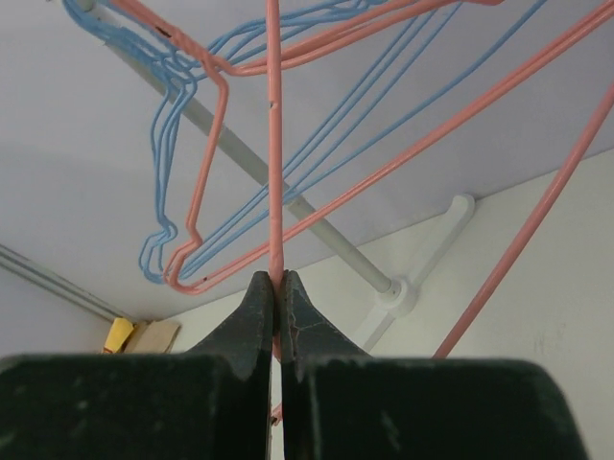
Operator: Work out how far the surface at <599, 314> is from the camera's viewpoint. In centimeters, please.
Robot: approximately 45.7 cm
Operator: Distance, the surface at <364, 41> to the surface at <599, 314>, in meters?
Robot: approximately 0.395 m
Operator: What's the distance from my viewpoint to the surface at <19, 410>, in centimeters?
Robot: approximately 3.0 cm
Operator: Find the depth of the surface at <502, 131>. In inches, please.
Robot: approximately 21.9 in
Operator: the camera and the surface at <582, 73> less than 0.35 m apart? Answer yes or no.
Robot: no
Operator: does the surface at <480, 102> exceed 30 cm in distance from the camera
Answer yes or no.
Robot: yes
